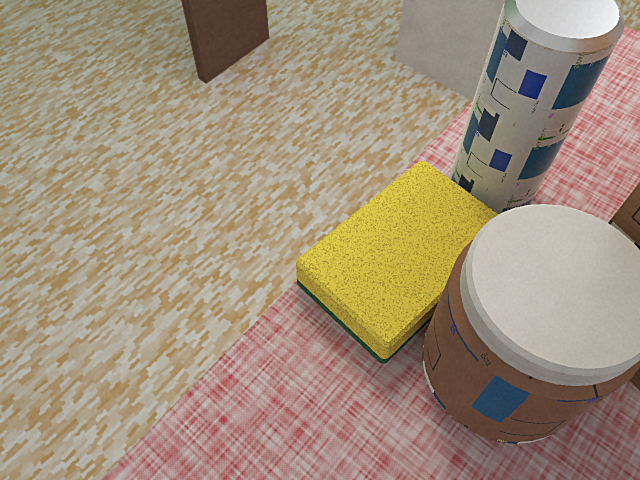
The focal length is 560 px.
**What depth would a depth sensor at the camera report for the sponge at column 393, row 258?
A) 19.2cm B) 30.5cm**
B)

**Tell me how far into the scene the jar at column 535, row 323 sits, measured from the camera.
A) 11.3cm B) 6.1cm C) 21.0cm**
C)

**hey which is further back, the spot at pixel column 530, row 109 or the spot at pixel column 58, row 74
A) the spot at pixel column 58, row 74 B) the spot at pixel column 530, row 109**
A)

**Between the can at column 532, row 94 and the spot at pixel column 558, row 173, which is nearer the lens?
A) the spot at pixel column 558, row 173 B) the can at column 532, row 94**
B)

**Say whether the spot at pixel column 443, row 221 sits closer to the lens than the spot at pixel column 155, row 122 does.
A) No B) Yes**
B)

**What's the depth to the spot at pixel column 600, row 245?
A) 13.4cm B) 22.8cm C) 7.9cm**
B)

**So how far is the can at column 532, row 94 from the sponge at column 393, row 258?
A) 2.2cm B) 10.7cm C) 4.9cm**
B)

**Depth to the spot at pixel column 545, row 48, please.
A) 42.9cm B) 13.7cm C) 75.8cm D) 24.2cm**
D)

